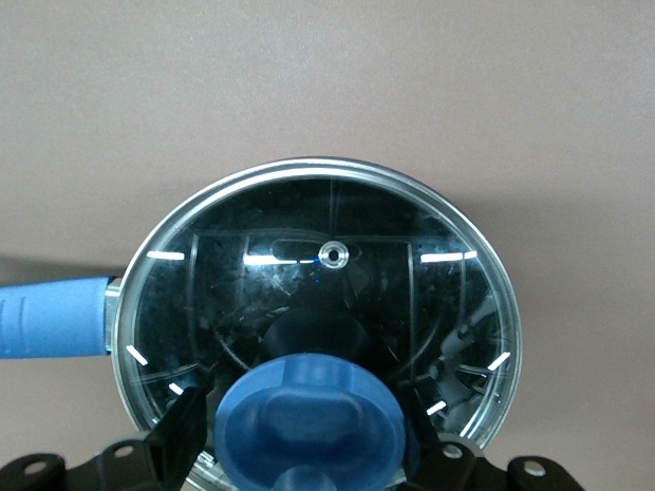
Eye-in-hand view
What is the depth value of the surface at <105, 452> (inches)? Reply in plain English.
The surface at <105, 452> sits 4.3 inches from the camera.
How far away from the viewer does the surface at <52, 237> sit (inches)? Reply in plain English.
Measured from the camera, the surface at <52, 237> is 10.0 inches away.
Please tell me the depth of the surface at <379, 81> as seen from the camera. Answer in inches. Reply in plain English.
The distance between the camera and the surface at <379, 81> comes out to 9.0 inches.
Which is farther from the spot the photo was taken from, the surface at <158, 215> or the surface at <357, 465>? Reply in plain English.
Between the surface at <158, 215> and the surface at <357, 465>, the greater distance from the camera belongs to the surface at <158, 215>.
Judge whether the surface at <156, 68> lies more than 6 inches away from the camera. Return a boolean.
True
